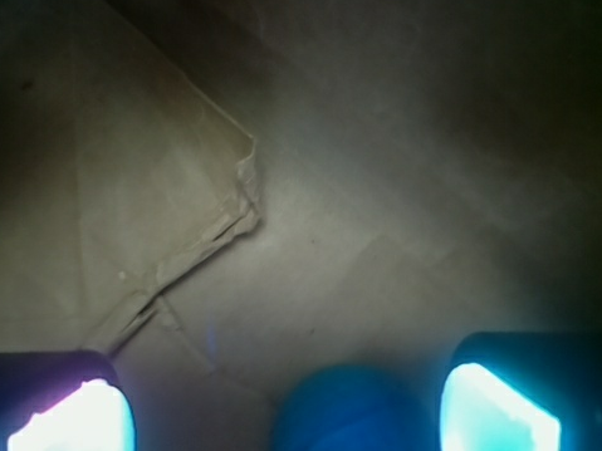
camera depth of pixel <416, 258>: 119 mm
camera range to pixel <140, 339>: 111 mm
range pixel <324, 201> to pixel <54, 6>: 99 mm
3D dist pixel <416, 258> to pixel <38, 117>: 116 mm
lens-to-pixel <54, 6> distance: 114 mm
